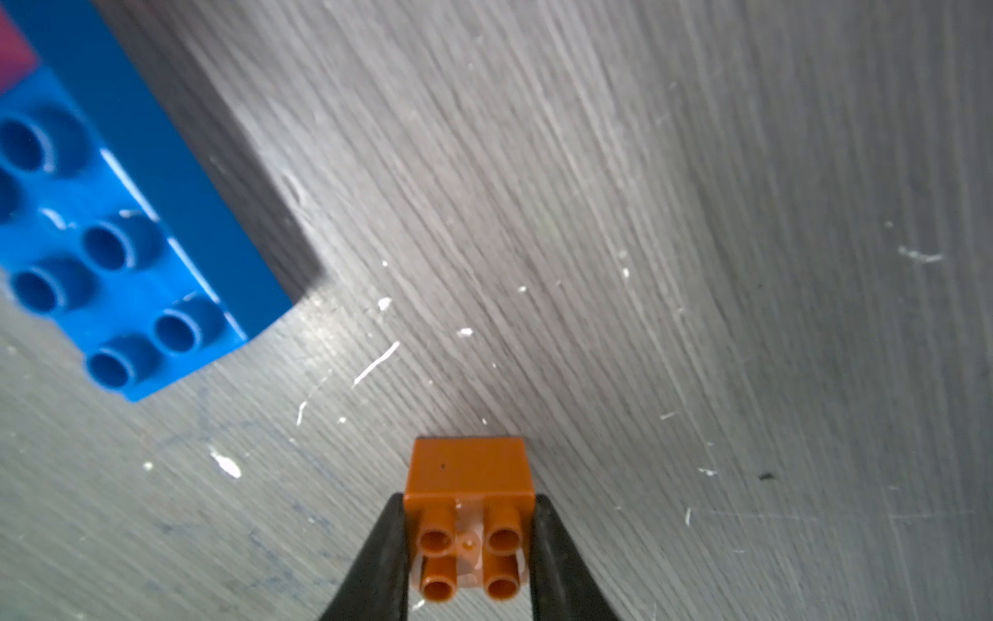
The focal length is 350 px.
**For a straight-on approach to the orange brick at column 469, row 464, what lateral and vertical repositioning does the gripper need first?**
Approximately 0.004 meters left and 0.016 meters up.

